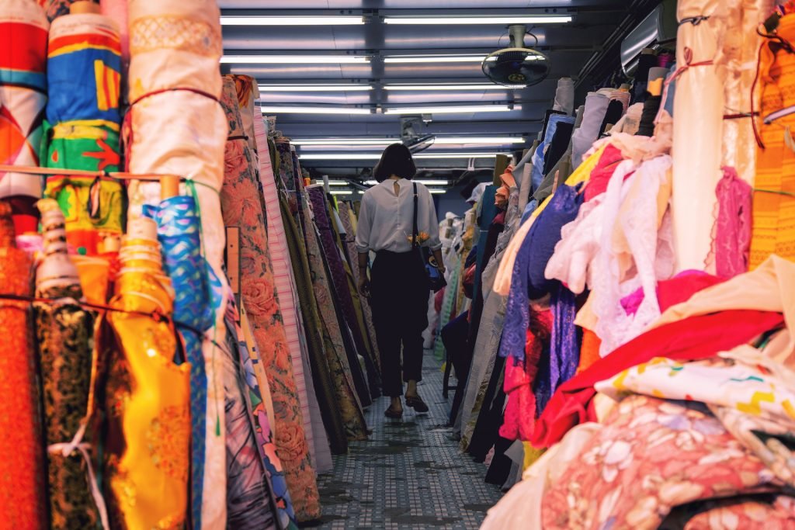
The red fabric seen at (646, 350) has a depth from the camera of 319 cm.
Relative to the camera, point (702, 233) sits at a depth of 350 cm.
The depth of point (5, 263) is 303 cm.
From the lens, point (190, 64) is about 331 cm away.
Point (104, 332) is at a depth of 306 cm.
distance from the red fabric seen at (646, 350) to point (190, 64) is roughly 161 cm
